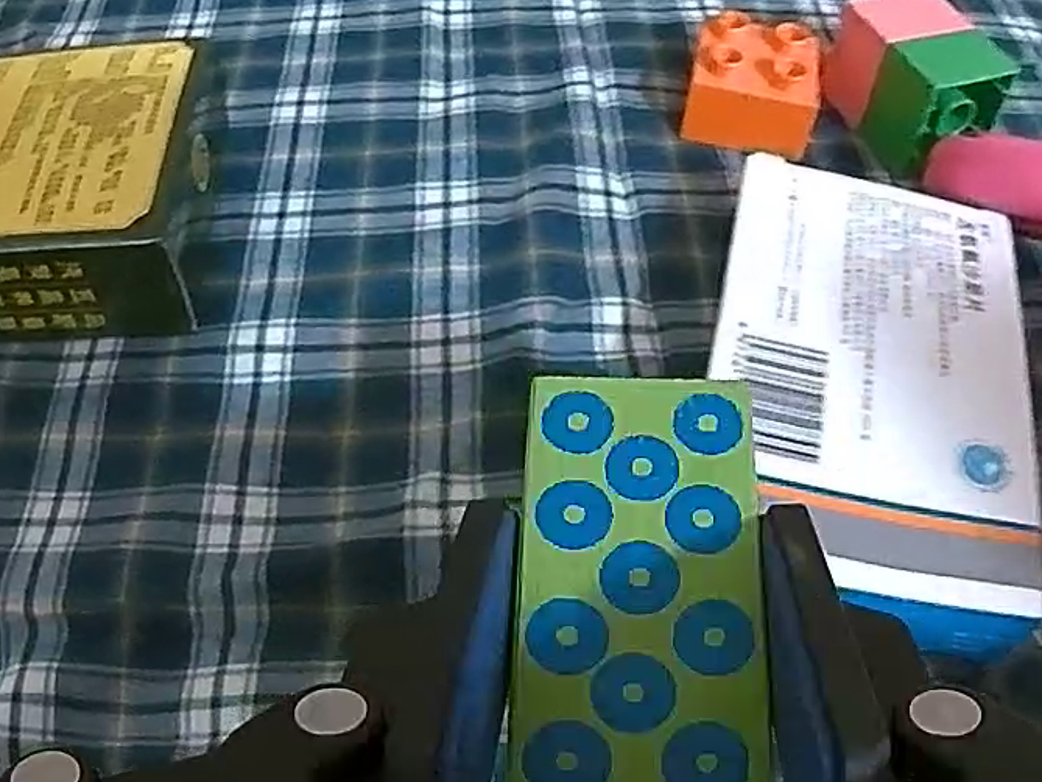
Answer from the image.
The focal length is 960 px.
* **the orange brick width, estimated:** 33 mm
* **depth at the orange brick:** 234 mm
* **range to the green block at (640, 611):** 109 mm
